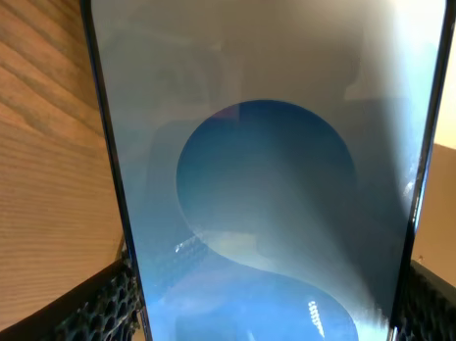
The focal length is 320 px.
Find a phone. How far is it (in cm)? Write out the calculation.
Pixel: (269, 85)
Edges: (112, 164), (427, 164)
Size in the image = 427 - 112 = 315 px
True size ~ 7.7 cm
Depth = focal length * true size / size in the image = 320 * 7.7 / 315 = 7.8 cm
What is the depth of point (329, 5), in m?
0.07
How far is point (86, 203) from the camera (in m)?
0.28
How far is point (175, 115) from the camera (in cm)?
7.4
